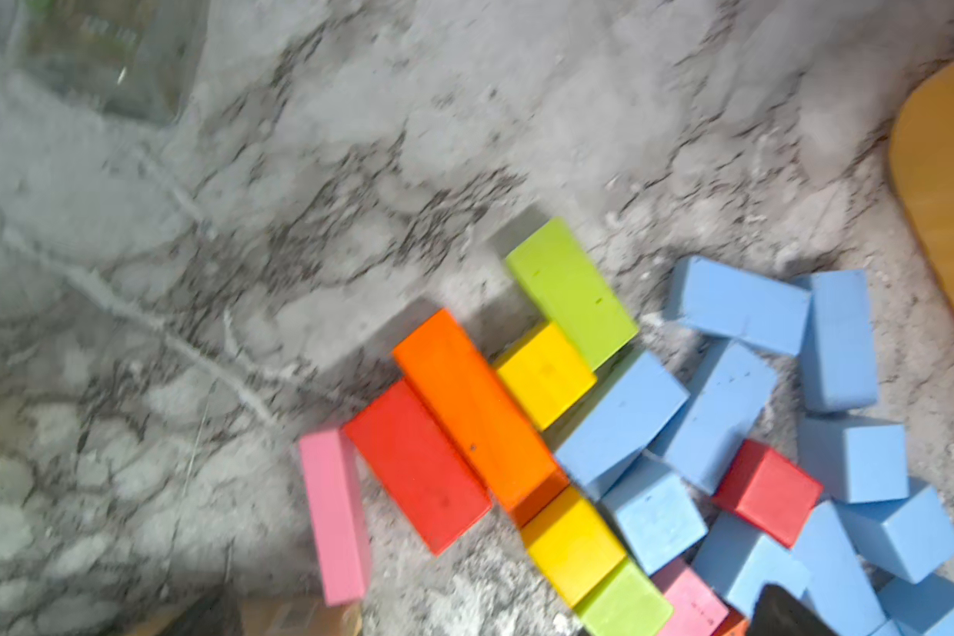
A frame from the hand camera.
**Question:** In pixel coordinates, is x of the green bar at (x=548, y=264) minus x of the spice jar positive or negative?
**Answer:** positive

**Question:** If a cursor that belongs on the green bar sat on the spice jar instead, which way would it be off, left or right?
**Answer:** left

